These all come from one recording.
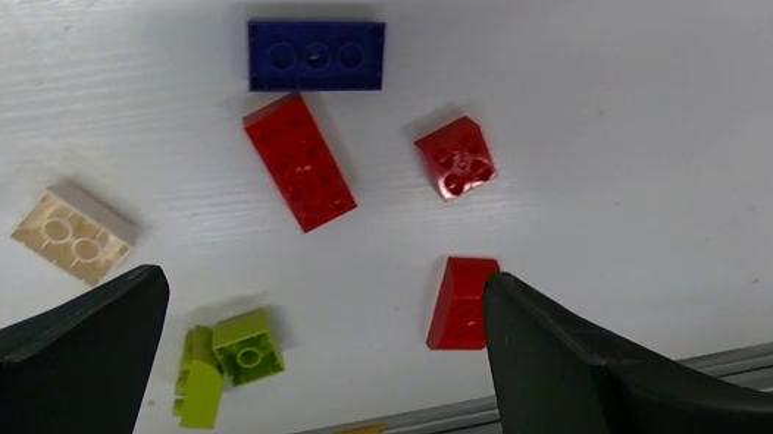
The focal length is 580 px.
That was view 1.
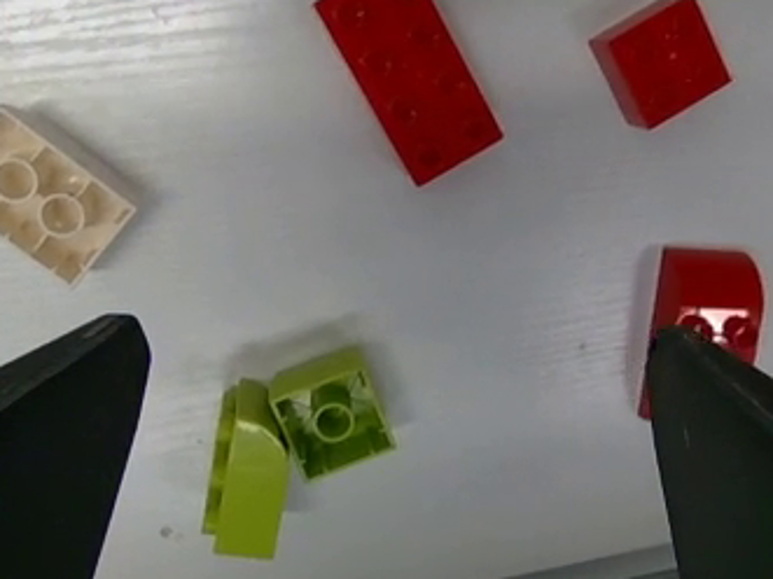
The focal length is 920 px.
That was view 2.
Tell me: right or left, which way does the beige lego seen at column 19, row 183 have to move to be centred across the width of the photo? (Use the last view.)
right
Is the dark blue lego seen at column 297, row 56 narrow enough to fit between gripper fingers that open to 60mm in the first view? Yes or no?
yes
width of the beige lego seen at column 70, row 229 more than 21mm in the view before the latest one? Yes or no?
yes
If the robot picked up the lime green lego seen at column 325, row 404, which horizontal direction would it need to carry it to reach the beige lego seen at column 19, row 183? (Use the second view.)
left
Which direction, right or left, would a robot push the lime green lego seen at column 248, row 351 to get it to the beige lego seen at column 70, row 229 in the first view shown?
left
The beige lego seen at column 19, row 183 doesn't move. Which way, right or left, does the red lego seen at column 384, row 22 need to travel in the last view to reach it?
left
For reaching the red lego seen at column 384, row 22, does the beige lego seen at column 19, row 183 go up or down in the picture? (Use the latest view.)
up
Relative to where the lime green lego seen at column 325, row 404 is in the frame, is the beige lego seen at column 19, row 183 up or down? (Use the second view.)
up
